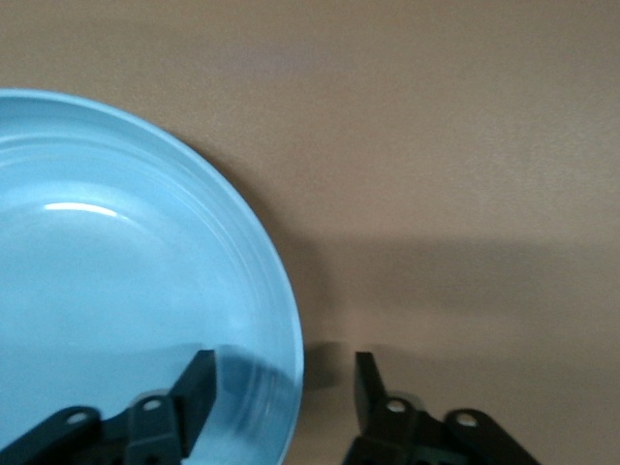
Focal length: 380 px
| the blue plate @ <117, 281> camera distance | 15 centimeters |
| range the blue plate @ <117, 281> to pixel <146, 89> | 8 centimeters |
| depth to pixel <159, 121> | 15 centimeters |
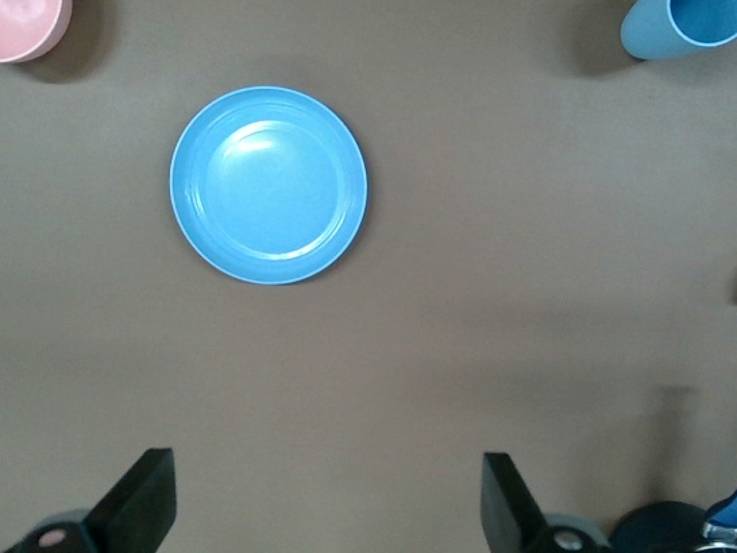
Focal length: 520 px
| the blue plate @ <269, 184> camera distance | 54 centimeters |
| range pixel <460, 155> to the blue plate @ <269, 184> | 20 centimeters |
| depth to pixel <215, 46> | 52 centimeters |
